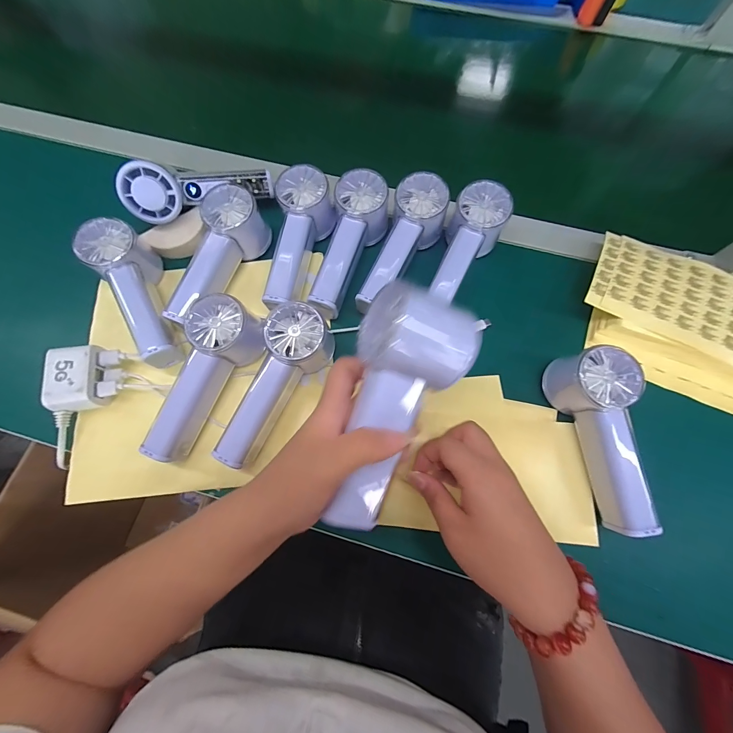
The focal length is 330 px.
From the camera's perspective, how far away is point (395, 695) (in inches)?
8.66

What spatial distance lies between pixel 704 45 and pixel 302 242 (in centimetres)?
69.7

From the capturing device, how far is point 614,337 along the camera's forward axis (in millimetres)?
326

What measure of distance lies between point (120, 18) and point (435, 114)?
0.882 m

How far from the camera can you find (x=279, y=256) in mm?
328

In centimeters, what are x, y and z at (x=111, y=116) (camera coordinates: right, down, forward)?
(-86.5, -84.6, 110.4)

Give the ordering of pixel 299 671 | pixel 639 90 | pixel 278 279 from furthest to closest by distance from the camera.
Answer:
1. pixel 639 90
2. pixel 278 279
3. pixel 299 671

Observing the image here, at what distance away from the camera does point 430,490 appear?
0.254 m

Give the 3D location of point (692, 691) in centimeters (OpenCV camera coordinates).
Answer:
(74.0, 73.8, 74.0)

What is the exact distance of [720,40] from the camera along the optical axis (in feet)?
1.584

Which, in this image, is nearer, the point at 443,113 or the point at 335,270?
the point at 335,270

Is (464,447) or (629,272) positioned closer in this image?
(464,447)

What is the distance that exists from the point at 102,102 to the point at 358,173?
1.301 metres

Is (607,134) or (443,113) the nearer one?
(607,134)

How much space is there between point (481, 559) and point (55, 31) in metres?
1.516

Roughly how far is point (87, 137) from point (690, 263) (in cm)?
154.9

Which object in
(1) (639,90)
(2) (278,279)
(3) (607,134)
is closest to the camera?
(2) (278,279)

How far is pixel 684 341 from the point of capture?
310mm

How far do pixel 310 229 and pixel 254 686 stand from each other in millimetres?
373

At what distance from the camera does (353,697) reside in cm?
20.9

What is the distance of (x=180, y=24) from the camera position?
91.3 centimetres

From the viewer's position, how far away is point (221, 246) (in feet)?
1.088

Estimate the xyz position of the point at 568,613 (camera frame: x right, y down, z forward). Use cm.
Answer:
(12.1, 14.7, 19.4)
